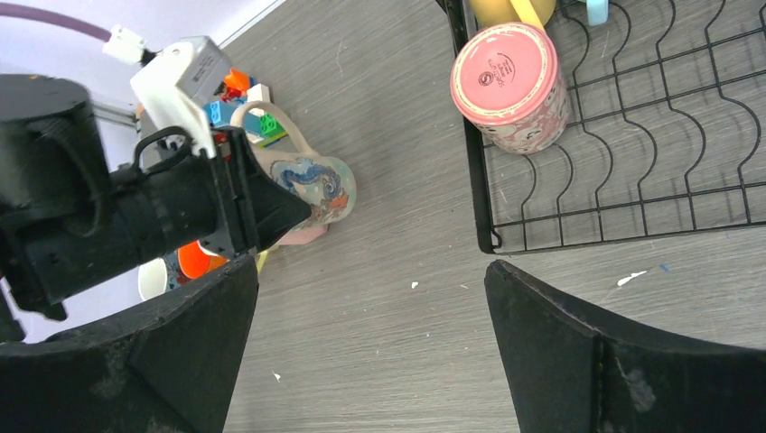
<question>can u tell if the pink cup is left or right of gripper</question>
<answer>right</answer>
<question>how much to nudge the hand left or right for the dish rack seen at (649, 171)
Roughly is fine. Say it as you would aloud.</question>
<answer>right: twenty-six centimetres</answer>
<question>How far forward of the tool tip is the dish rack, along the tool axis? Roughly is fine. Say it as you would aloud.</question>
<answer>nineteen centimetres</answer>
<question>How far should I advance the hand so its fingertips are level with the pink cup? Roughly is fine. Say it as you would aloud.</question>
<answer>twenty centimetres</answer>
